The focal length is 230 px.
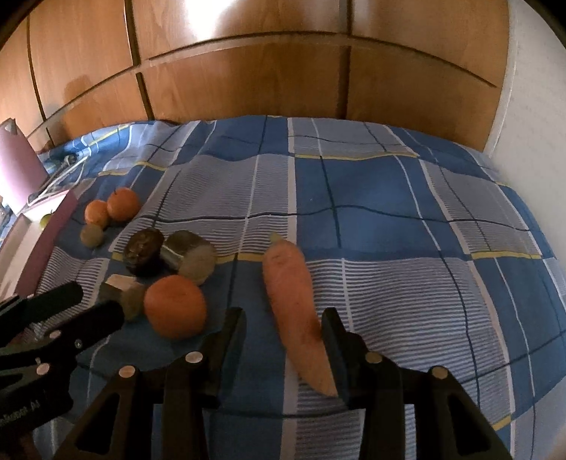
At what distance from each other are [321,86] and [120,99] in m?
0.421

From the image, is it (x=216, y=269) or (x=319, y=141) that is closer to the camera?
(x=216, y=269)

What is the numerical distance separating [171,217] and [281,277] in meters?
0.139

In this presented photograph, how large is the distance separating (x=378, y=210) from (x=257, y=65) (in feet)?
1.105

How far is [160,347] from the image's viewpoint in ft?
0.398

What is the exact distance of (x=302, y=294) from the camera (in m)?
0.128

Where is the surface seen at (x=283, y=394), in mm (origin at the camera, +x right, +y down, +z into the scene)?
(0, 89, 103)

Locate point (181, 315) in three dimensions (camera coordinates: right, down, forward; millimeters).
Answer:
(-57, 47, 114)

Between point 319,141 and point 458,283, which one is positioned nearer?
point 458,283

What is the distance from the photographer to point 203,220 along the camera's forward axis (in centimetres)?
20.6

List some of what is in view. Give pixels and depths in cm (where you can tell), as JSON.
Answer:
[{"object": "pink kettle", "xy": [10, 158]}, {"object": "white wall", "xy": [543, 177]}, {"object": "carrot", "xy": [292, 301], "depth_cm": 12.5}]

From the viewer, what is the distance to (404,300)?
13.9cm

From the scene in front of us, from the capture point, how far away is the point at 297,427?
0.288 feet

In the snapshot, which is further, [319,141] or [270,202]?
[319,141]

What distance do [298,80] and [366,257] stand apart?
351 mm

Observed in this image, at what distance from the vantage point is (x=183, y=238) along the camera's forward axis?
150mm

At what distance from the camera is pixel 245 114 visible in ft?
1.336

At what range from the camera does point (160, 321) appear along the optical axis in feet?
0.366
